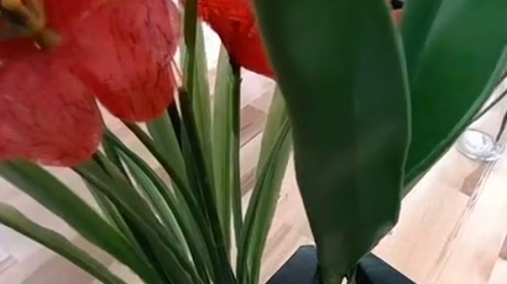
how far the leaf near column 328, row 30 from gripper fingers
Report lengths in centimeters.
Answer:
It measures 6.8 centimeters.
